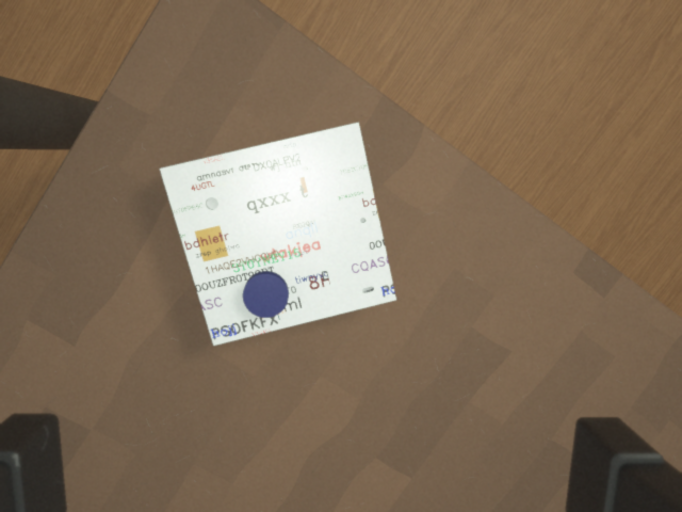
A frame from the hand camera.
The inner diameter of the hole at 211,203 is 0.011 m.
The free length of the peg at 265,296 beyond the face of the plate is 0.012 m.
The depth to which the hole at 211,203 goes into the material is 0.006 m.
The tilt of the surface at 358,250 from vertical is 90 deg.
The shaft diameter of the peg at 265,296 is 0.041 m.
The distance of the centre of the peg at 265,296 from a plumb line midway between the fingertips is 0.068 m.
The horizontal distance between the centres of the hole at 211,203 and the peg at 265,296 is 0.093 m.
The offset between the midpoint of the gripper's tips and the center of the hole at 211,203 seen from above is 0.079 m.
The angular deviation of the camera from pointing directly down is 13 deg.
